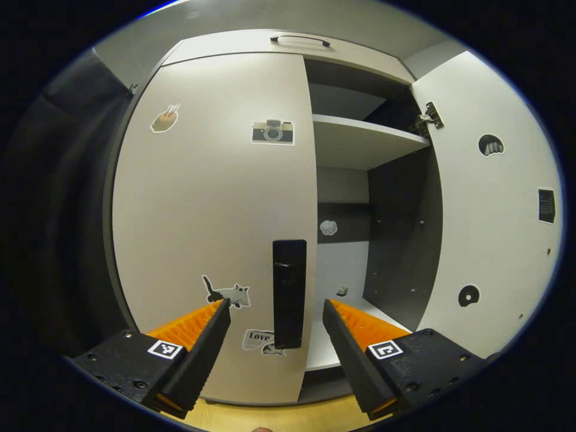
Q1. Which one is less deep in the scene, the spot at pixel (164, 284) or the shelf near (362, 141)?
A1. The spot at pixel (164, 284) is in front.

Q2. Is the spot at pixel (412, 173) or the spot at pixel (338, 194) the nearer one?
A2. That would be the spot at pixel (412, 173).

Q3. what depth is the spot at pixel (243, 261) at
A3. Somewhere near 19 centimetres.

Q4. Distance between the shelf near (362, 141) and the spot at pixel (338, 194) please
A4. ~21 centimetres

Q5. Which of the two, the spot at pixel (237, 251) or the spot at pixel (372, 99), is further from the camera?
A5. The spot at pixel (372, 99).

Q6. Calculate the distance from the spot at pixel (407, 190) to the spot at pixel (164, 284).
A6. Roughly 45 centimetres.

Q7. Where along the depth axis is the spot at pixel (407, 190), counting from the camera?
A7. Roughly 34 centimetres from the viewpoint.

Q8. Report the point-to-point distance between the spot at pixel (243, 261) and the spot at pixel (412, 173).
A8. About 36 centimetres.

